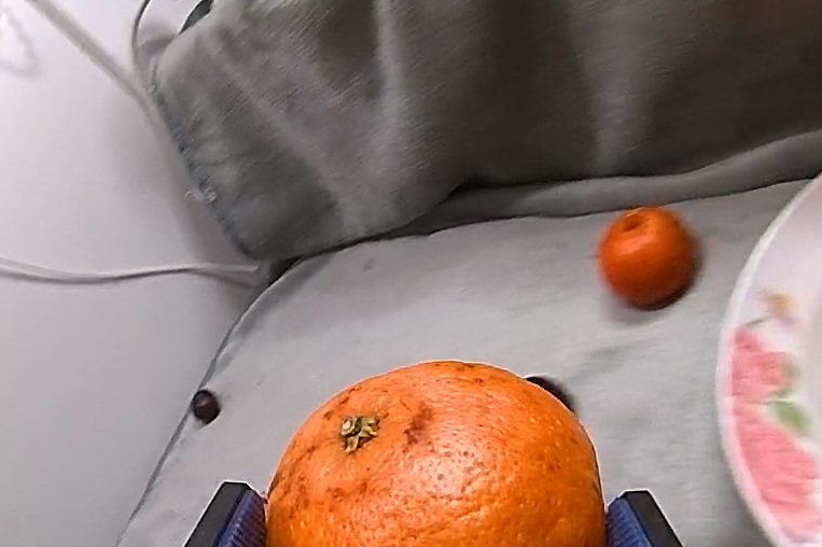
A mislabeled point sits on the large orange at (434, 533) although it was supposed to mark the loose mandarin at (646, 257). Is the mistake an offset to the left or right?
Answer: left
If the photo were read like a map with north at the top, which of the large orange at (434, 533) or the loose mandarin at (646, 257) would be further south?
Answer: the large orange
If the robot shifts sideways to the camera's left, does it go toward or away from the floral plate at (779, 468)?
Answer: away from
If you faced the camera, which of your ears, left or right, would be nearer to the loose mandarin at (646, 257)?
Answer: left
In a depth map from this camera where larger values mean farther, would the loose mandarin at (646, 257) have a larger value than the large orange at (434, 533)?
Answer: yes
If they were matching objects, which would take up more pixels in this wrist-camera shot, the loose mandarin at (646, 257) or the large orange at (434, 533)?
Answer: the large orange
